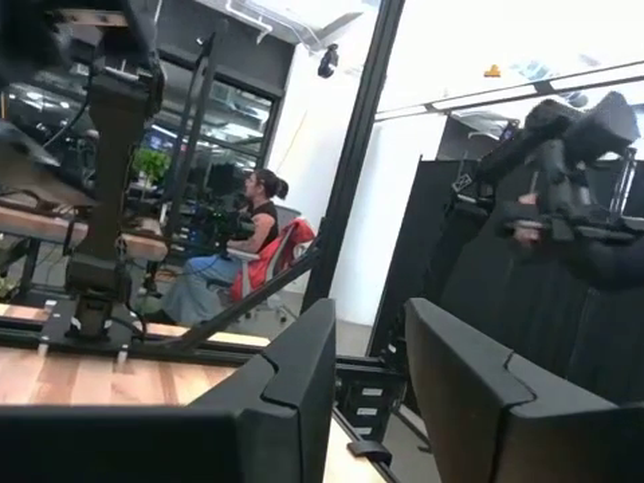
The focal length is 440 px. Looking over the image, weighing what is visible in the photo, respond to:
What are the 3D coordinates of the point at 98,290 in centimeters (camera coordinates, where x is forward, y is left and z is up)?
(66.3, 33.7, -7.4)

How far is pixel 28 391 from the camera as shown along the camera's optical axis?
1.738 feet

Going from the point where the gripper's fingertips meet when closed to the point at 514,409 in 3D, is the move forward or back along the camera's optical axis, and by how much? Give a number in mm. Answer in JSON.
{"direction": "back", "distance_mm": 52}

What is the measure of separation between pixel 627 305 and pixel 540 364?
16.90 inches

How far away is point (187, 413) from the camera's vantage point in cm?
3.5

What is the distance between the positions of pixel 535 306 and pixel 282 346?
2.076 metres

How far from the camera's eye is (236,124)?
3.609 metres

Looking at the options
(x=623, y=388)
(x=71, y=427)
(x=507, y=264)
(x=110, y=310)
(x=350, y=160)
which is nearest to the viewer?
(x=71, y=427)

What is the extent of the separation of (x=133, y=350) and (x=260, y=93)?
326.9 centimetres

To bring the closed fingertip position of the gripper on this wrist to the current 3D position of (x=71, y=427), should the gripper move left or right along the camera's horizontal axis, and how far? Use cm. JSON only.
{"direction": "left", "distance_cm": 3.4}

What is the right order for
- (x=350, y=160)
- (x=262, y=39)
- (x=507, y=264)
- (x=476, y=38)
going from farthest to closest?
1. (x=262, y=39)
2. (x=476, y=38)
3. (x=507, y=264)
4. (x=350, y=160)

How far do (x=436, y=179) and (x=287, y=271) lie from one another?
201.8cm

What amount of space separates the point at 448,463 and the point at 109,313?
70.2cm

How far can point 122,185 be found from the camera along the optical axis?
1.964 ft

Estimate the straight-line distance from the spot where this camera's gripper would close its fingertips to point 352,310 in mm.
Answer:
3546

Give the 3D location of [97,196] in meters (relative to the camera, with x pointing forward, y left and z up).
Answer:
(0.597, 0.305, 0.061)

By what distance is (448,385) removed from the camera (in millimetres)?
77

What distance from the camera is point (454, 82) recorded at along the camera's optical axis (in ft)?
10.282

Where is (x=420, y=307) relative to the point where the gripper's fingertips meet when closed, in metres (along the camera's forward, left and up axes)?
(-0.011, -0.009, 0.005)

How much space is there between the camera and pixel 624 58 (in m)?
2.293

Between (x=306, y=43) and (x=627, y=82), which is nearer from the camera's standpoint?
(x=627, y=82)

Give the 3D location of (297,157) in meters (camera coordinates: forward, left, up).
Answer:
(3.698, 0.207, 0.708)

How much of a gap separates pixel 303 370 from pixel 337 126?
12.572ft

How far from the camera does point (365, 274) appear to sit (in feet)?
11.858

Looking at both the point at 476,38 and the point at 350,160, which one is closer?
the point at 350,160

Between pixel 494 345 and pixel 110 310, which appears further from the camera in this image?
pixel 110 310

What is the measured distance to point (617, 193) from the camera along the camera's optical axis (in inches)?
64.16
